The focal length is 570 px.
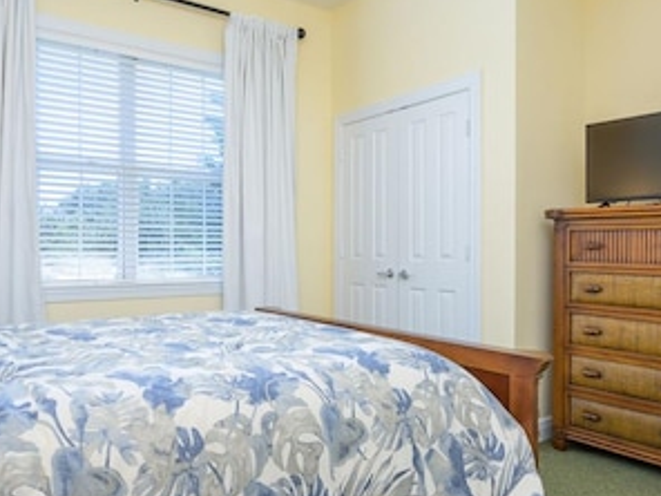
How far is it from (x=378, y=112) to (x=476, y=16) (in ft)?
2.95

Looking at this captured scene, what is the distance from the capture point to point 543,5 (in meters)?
3.22

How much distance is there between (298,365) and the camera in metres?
1.41

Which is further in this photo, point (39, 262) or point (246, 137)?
point (246, 137)

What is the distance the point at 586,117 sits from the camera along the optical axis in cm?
346

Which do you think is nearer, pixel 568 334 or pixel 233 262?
pixel 568 334

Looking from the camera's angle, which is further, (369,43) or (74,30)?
(369,43)

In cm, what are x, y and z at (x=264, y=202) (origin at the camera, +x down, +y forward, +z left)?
(-31, 382, 45)

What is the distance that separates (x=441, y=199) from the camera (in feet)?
11.5

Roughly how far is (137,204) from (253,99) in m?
1.03

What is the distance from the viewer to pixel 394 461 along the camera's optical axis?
140 cm

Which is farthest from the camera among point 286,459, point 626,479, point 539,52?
point 539,52

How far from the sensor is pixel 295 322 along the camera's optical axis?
2257mm

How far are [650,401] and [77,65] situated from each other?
3504mm

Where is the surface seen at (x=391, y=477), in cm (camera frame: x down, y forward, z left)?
(56, 139, -15)

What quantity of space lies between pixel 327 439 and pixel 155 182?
8.76ft

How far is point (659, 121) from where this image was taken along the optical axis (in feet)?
9.31

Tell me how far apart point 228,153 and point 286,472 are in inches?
109

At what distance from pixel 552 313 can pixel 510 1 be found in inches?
67.9

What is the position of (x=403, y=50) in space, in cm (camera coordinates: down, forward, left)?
(-130, 375, -47)

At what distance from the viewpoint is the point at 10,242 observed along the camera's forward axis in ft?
9.49

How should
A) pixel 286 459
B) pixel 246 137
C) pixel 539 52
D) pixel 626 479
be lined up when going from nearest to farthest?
pixel 286 459 < pixel 626 479 < pixel 539 52 < pixel 246 137

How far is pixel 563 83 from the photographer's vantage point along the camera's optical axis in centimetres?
334
